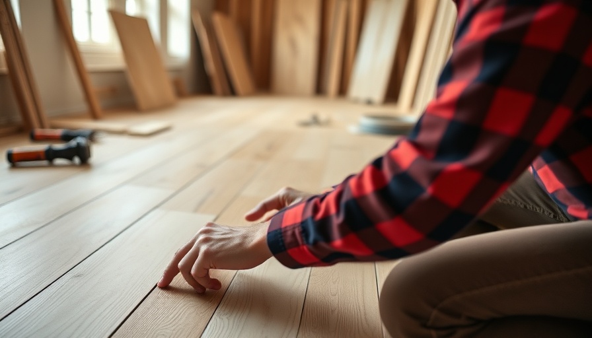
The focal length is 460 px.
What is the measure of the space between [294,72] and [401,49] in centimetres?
130

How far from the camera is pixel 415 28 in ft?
16.9

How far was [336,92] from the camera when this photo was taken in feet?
18.2

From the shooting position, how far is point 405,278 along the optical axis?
0.72 meters

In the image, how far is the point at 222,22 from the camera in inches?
197

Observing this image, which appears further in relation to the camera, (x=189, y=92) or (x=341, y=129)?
(x=189, y=92)

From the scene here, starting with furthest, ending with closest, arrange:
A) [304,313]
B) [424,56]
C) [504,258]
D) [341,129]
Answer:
[424,56] → [341,129] → [304,313] → [504,258]

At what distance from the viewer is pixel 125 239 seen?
46.4 inches

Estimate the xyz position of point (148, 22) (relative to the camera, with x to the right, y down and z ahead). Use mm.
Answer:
(-1387, -1387, 4301)

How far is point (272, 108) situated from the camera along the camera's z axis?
411cm

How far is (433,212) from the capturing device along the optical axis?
0.53m

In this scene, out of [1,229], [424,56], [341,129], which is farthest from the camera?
[424,56]

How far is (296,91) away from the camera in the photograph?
5.63 metres

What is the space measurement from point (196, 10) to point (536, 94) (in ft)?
16.2

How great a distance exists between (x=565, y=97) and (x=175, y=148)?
6.69ft

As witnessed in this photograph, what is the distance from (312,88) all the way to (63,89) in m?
3.12

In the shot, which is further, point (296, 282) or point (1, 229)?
point (1, 229)

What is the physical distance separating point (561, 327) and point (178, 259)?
68 cm

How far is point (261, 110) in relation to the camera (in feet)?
13.0

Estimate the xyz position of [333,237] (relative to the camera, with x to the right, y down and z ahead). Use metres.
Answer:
(0.05, 0.09, 0.61)

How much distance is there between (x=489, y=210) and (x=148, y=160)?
150cm

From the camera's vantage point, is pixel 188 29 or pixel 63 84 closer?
pixel 63 84

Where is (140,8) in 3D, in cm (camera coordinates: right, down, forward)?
(-145, -150, 425)
